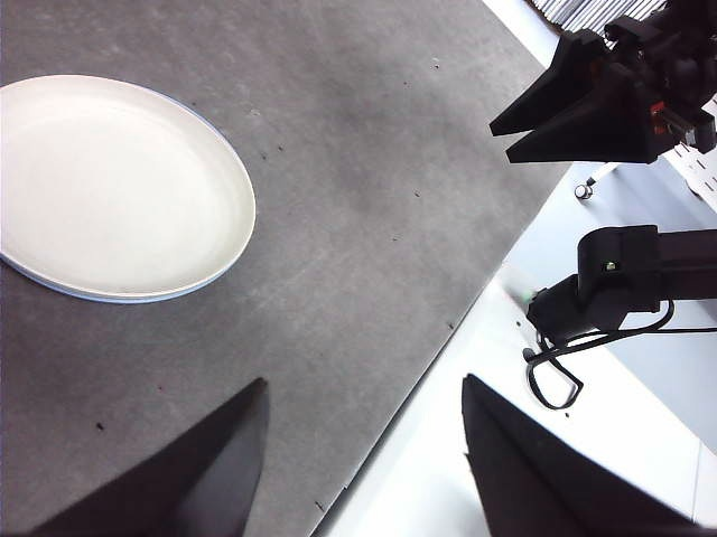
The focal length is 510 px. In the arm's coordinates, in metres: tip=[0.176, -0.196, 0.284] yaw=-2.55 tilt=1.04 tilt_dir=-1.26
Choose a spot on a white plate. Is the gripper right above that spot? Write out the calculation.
White plate: pixel (113, 185)
Spot straight below the gripper: below the picture
Error right in the picture ≈ -0.108 m
Error up in the picture ≈ 0.240 m
Picture right, in the arm's axes = (cos(yaw), sin(yaw)) = (cos(-2.55), sin(-2.55)) = (-0.830, -0.558)
Picture up, in the arm's axes = (-sin(yaw), cos(yaw)) = (0.558, -0.830)
Move = error right × picture right + error up × picture up = -0.108 × (-0.830, -0.558) + 0.240 × (0.558, -0.830) = (0.224, -0.139) m
New position = tip + move = (0.176, -0.196) + (0.224, -0.139) = (0.400, -0.335) m
Distance to move = √(0.224² + (-0.139)²) = 0.264 m
Lined up (within 0.02 m)? 0.264 ≥ 0.02, so no
